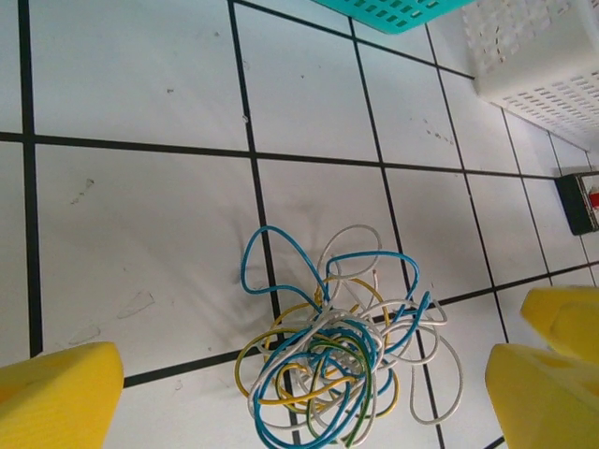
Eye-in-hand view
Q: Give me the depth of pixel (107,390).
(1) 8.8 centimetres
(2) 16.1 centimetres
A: 1
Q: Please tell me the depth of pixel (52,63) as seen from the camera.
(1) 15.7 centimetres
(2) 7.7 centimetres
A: 1
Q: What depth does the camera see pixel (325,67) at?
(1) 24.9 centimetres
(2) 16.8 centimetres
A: 1
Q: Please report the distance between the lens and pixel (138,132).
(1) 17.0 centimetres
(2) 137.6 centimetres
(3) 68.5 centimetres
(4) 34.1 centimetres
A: 1
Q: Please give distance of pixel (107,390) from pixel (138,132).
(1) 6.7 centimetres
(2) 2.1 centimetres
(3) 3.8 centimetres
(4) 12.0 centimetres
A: 4
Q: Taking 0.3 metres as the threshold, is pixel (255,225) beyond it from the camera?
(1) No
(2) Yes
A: 1
